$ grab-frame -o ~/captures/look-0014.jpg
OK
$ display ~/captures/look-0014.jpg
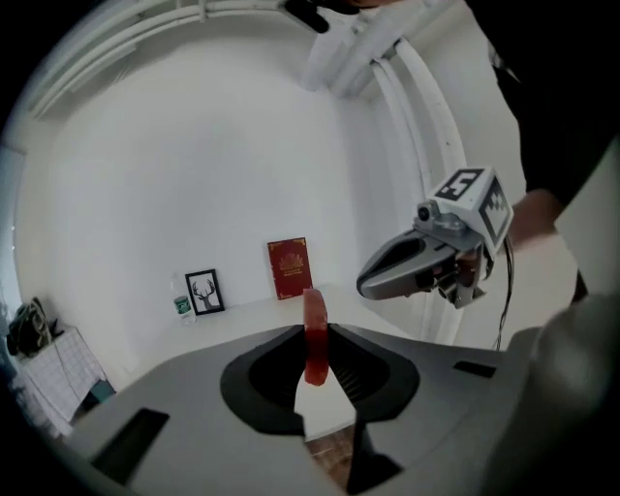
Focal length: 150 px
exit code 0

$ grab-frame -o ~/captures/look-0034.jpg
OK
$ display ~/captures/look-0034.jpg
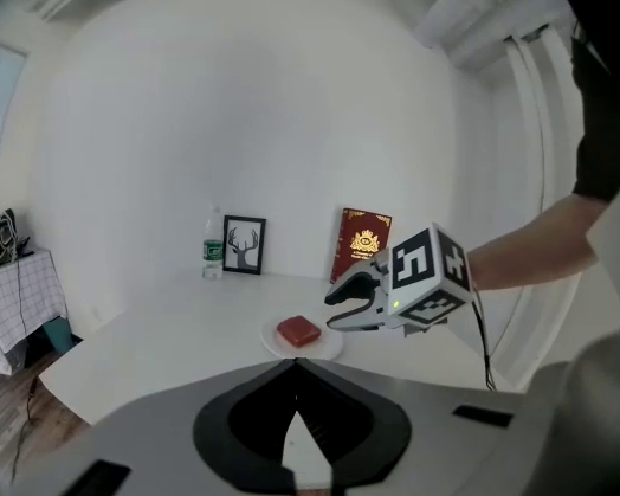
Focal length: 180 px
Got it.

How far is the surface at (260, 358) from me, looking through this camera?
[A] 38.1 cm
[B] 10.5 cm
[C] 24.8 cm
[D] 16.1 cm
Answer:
[C]
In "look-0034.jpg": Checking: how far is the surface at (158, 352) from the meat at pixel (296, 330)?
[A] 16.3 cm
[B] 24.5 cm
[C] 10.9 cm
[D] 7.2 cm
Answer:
[B]
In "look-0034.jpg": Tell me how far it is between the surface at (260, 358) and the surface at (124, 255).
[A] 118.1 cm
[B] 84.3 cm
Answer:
[B]
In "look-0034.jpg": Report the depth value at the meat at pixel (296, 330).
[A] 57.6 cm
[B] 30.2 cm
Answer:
[B]
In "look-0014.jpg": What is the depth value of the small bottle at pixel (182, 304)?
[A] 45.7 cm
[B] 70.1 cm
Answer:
[A]
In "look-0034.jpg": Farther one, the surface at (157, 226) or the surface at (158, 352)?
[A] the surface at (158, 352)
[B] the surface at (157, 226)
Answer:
[B]
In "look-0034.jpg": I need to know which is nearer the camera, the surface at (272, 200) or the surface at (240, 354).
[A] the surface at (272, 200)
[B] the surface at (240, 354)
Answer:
[B]
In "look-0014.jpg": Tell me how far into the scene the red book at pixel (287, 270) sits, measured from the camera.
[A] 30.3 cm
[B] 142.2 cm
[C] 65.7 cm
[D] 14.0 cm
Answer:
[C]
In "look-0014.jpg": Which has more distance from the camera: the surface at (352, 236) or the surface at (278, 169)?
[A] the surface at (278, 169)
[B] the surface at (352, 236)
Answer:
[B]
